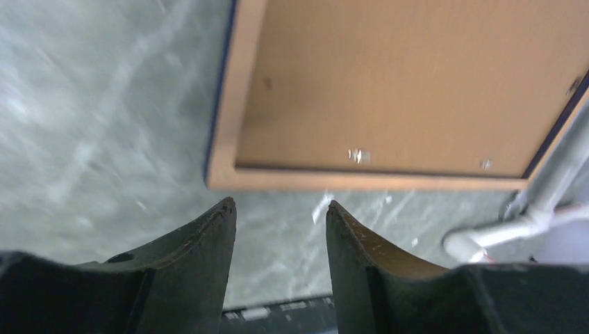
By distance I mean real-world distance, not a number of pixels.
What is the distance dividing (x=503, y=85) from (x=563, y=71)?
0.344 ft

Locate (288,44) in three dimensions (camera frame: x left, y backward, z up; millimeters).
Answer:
(3, -188, 78)

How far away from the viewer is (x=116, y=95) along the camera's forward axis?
16.5 centimetres

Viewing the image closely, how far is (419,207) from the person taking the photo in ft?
1.16

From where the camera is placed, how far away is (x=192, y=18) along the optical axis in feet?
0.54

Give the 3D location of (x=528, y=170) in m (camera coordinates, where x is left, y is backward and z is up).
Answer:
(-0.324, -0.410, -0.002)

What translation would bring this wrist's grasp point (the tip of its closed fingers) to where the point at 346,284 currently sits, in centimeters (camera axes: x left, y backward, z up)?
(-2.1, 6.2, -1.6)

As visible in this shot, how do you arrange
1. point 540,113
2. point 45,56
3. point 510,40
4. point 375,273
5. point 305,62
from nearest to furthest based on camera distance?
point 375,273 → point 45,56 → point 305,62 → point 510,40 → point 540,113

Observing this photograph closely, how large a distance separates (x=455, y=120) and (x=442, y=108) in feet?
0.09

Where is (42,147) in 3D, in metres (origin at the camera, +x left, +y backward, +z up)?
(0.138, -0.162, 0.011)

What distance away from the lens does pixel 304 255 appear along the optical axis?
11.99 inches

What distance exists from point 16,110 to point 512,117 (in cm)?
43.2

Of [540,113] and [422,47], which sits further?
[540,113]

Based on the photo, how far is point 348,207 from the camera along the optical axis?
298 mm

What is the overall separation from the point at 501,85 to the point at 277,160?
0.24 m

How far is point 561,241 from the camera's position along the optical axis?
63.0 centimetres

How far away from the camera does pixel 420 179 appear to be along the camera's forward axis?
0.30m

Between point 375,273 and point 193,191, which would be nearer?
point 375,273

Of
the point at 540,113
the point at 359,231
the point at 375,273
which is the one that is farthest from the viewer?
the point at 540,113

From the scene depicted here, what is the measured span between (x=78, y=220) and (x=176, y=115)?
0.305ft

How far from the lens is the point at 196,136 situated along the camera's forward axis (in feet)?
0.65

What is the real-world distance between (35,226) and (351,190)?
0.782 feet

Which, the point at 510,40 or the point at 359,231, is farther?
the point at 510,40

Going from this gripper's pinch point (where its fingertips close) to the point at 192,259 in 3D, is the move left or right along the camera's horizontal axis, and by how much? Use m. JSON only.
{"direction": "left", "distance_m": 0.021}

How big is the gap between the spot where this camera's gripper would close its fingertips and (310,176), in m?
0.09

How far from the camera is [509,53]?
10.98 inches

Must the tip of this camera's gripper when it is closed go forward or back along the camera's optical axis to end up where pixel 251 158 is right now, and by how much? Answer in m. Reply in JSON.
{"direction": "forward", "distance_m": 0.064}
